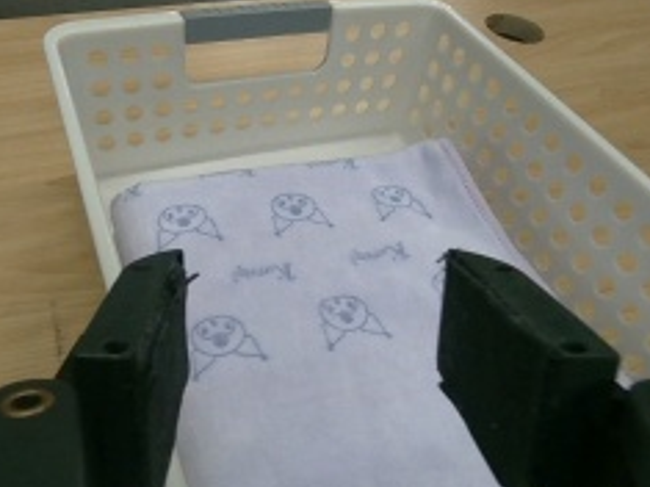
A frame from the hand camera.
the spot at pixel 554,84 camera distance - 469mm
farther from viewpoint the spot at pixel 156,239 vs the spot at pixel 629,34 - the spot at pixel 629,34
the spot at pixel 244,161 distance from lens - 343mm
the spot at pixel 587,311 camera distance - 280mm
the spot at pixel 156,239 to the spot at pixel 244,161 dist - 107mm
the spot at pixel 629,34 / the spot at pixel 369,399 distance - 472mm
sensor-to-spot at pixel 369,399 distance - 219mm
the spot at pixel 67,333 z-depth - 246mm
